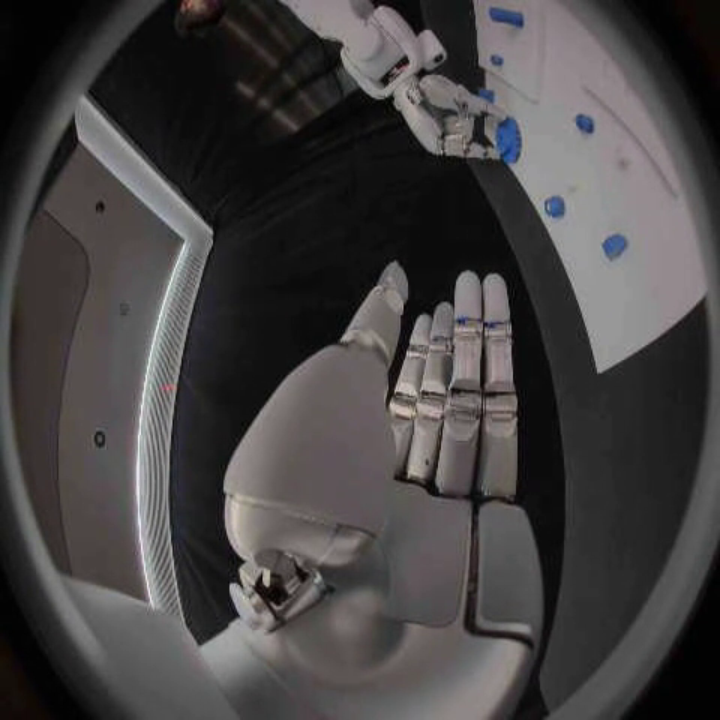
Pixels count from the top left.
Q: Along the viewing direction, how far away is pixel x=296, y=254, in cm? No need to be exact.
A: 85cm
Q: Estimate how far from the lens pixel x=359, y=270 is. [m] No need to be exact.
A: 0.73m
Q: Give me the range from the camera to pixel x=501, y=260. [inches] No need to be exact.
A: 22in
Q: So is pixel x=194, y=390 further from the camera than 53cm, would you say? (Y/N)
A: Y
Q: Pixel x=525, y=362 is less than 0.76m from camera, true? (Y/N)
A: Y
